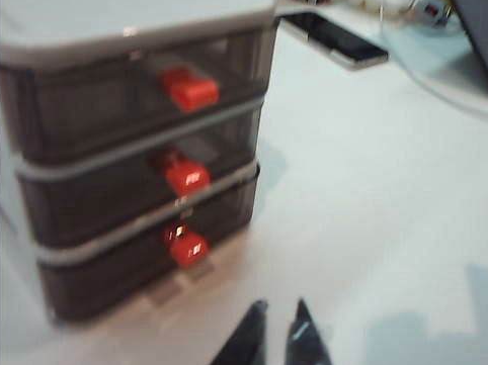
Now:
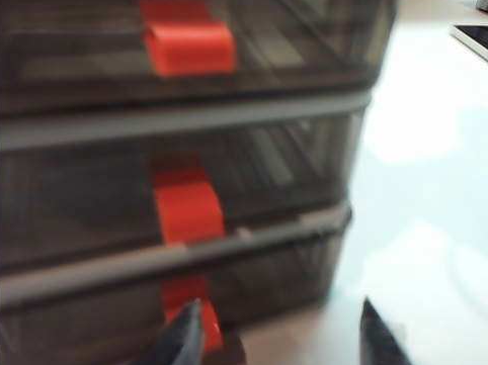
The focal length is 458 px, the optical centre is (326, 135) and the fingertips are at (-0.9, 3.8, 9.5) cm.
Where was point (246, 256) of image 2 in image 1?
[208, 202]
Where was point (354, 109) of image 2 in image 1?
[256, 106]
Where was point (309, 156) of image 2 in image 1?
[225, 137]
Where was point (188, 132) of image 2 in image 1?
[183, 136]
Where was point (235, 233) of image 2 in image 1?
[203, 189]
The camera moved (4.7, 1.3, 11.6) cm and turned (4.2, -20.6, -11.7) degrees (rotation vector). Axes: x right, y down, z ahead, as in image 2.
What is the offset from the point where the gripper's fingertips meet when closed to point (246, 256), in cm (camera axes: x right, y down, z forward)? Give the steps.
Match in image 1: (208, 202)
Lens distortion: small
Without the rotation = (208, 202) rotated by (-4.2, 20.6, 11.7) degrees = (360, 226)
Disparity in x = 360 - 246 = 114 px
Pixels from centre = 360 - 326 = 34 px
Depth = (focal length * move right - pixels from centre * move ahead) / disparity = (458 * 4.7 - 34 * 11.6) / 114 = (2152.6 - 394.4) / 114 = 1758.2 / 114 = 15.4 cm
Right of the camera = (x - centre x) * depth / focal length = (246 - 326) * 15.4 / 458 = -2.7 cm
Down from the camera = (y - centre y) * depth / focal length = (256 - 135) * 15.4 / 458 = 4.1 cm
From the fingertips = (right, down, depth) - fingertips = (-2.7, 4.1, 15.4) - (-0.9, 3.8, 9.5) = (-1.8, 0.3, 5.9) cm
Would the fingertips close on that exact spot? no
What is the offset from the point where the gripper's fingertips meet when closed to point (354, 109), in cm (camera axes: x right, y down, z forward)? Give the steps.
Match in image 1: (256, 106)
Lens distortion: small
Without the rotation = (256, 106) rotated by (-4.2, 20.6, 11.7) degrees = (425, 143)
Disparity in x = 425 - 354 = 71 px
Pixels from centre = 425 - 326 = 99 px
Depth = (focal length * move right - pixels from centre * move ahead) / disparity = (458 * 4.7 - 99 * 11.6) / 71 = (2152.6 - 1148.4) / 71 = 1004.2 / 71 = 14.1 cm
Right of the camera = (x - centre x) * depth / focal length = (354 - 326) * 14.1 / 458 = 0.9 cm
Down from the camera = (y - centre y) * depth / focal length = (109 - 135) * 14.1 / 458 = -0.8 cm
From the fingertips = (right, down, depth) - fingertips = (0.9, -0.8, 14.1) - (-0.9, 3.8, 9.5) = (1.8, -4.6, 4.6) cm
Would the fingertips close on that exact spot? no
